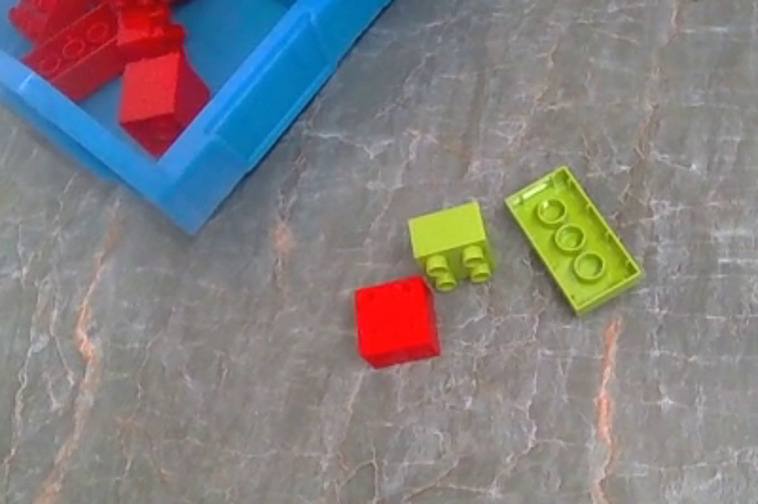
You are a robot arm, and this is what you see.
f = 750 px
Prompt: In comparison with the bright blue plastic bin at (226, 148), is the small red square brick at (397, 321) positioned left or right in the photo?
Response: right

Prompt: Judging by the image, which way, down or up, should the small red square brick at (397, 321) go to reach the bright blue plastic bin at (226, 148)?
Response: up

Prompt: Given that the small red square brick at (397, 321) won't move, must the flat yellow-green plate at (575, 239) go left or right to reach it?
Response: left

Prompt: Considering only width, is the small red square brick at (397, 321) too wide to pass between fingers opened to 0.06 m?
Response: No.

